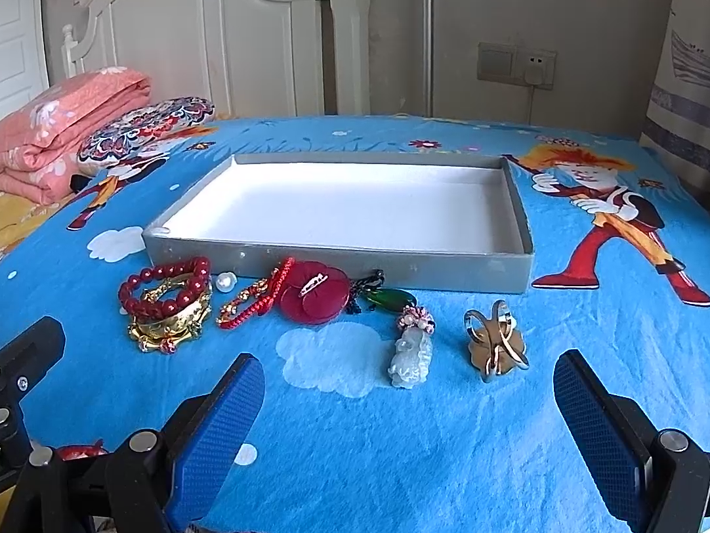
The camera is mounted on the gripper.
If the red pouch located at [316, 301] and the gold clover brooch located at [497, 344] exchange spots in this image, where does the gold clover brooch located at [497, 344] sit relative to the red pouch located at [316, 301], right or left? Left.
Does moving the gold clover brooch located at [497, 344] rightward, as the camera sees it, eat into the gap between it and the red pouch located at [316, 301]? No.
